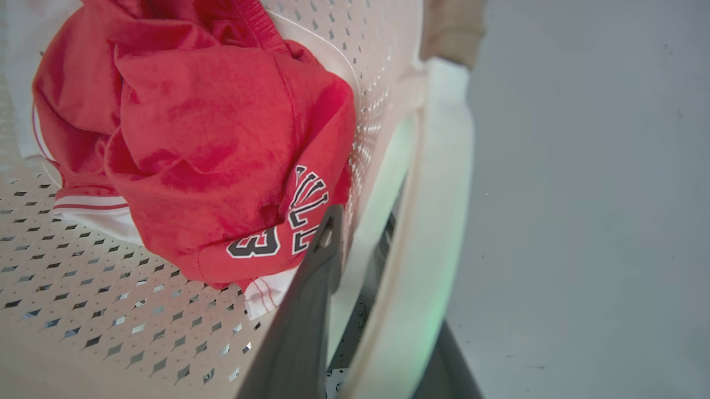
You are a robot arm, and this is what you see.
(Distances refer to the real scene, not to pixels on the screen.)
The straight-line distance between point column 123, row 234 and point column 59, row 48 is 4.7 inches.
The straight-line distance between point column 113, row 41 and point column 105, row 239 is 5.1 inches.
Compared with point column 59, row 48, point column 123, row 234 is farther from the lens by 1.4 inches.
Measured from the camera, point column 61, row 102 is 6.2 inches away.
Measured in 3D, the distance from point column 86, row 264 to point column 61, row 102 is 4.0 inches.
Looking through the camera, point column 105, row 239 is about 7.4 inches away.
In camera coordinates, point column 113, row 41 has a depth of 6.0 inches.
